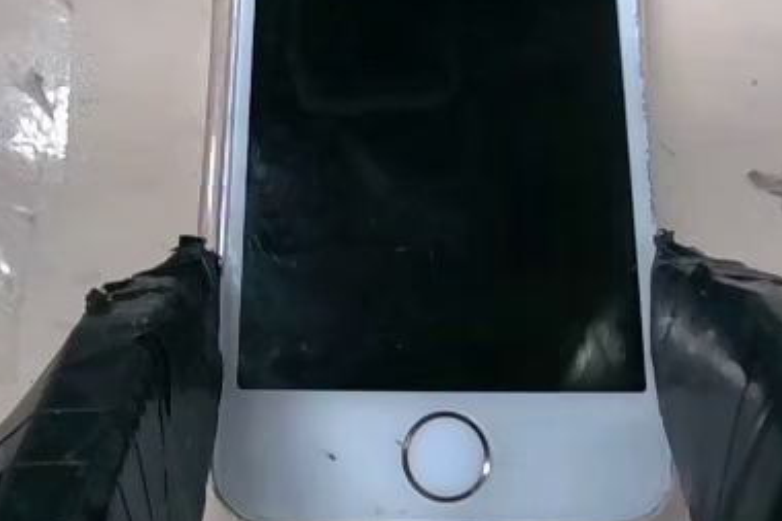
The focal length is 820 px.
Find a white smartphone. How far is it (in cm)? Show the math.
Pixel: (429, 188)
Opposite edges: (209, 135), (643, 118)
Size in the image = sqrt((643 - 209)**2 + (135 - 118)**2) = 434 px
True size ~ 5.9 cm
Distance from the camera = focal length * true size / size in the image = 820 * 5.9 / 434 = 11.1 cm
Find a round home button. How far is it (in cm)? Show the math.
Pixel: (447, 449)
Opposite edges: (414, 425), (476, 488)
Size in the image = sqrt((476 - 414)**2 + (488 - 425)**2) = 88 px
True size ~ 1.0 cm
Distance from the camera = focal length * true size / size in the image = 820 * 1.0 / 88 = 9.3 cm
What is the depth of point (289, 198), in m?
0.104
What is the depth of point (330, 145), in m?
0.106
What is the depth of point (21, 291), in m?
0.112
